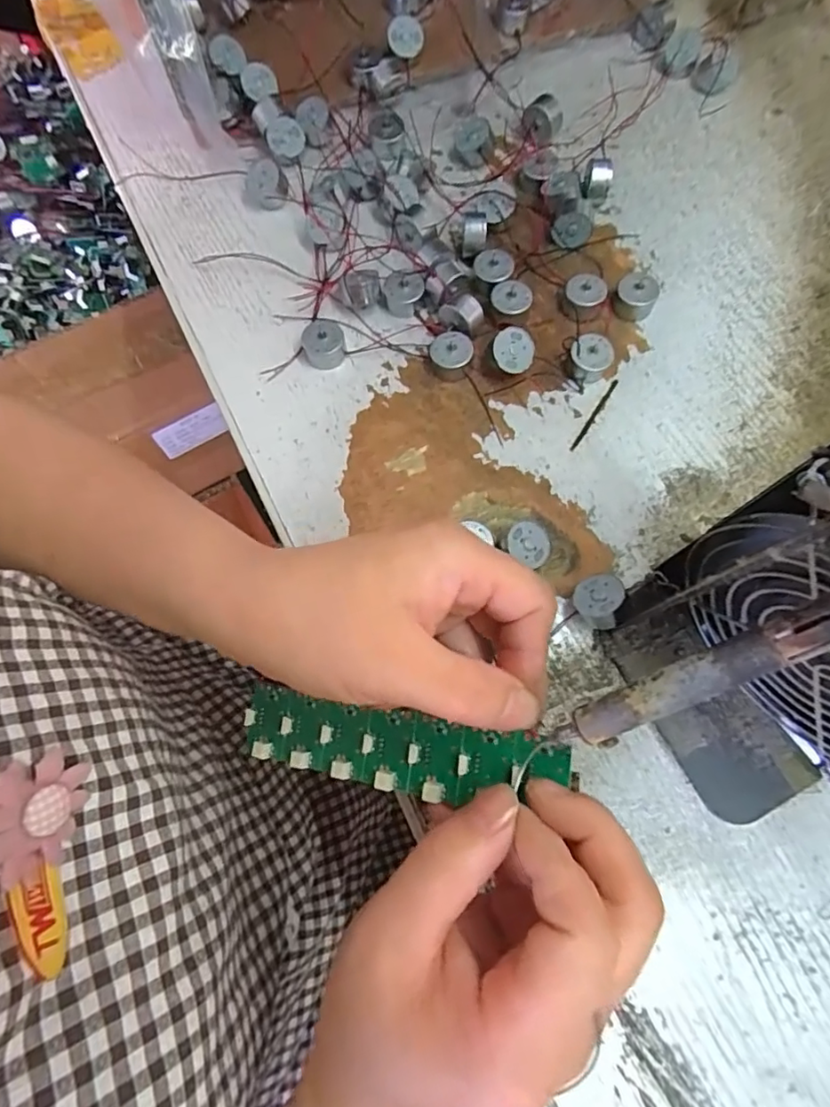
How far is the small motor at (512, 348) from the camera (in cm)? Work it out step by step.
Opposite edges: (512, 325), (512, 376)
Physical size: about 2.8 cm
Size in pixels = 376 - 325 = 51 px
Focal length: about 550 px
Depth = focal length * physical size / size in pixels = 550 * 2.8 / 51 = 30.2 cm
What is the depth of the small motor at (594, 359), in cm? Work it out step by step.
Opposite edges: (591, 332), (591, 383)
Physical size: about 2.8 cm
Size in pixels = 383 - 332 = 51 px
Depth = focal length * physical size / size in pixels = 550 * 2.8 / 51 = 30.2 cm
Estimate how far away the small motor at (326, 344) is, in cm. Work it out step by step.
Opposite edges: (324, 319), (324, 370)
Physical size: about 2.9 cm
Size in pixels = 370 - 319 = 51 px
Depth = focal length * physical size / size in pixels = 550 * 2.9 / 51 = 31.3 cm
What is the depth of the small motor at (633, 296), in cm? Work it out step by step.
Opposite edges: (637, 271), (637, 322)
Physical size: about 3.0 cm
Size in pixels = 322 - 271 = 51 px
Depth = focal length * physical size / size in pixels = 550 * 3.0 / 51 = 32.4 cm
